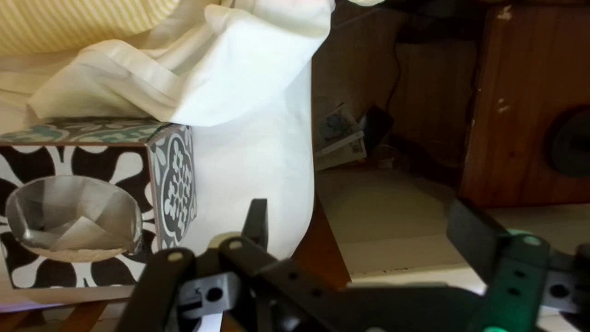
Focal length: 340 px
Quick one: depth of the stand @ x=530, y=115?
about 0.712 meters
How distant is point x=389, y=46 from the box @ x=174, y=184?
about 1.037 meters
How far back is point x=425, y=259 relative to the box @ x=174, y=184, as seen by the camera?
about 0.357 meters
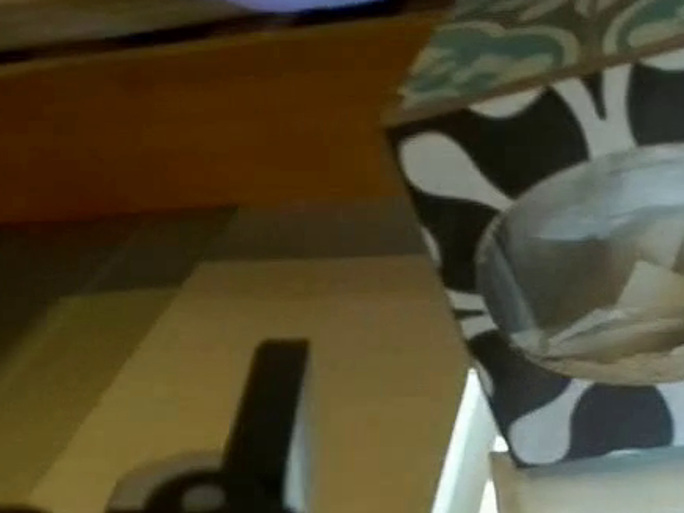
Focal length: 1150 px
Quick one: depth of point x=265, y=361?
about 0.151 meters
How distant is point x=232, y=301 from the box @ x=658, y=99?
about 0.264 meters
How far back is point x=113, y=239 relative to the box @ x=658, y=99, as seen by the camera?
about 0.356 meters
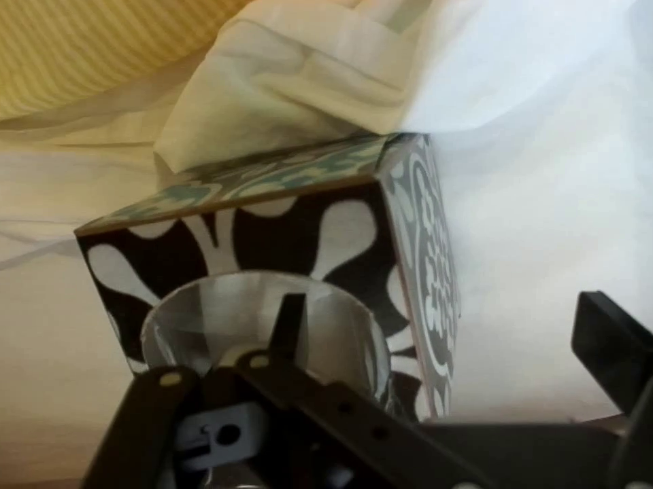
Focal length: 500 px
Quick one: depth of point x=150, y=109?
about 0.302 meters
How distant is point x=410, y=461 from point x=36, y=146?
about 0.321 meters
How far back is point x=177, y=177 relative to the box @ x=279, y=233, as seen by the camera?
about 0.084 meters
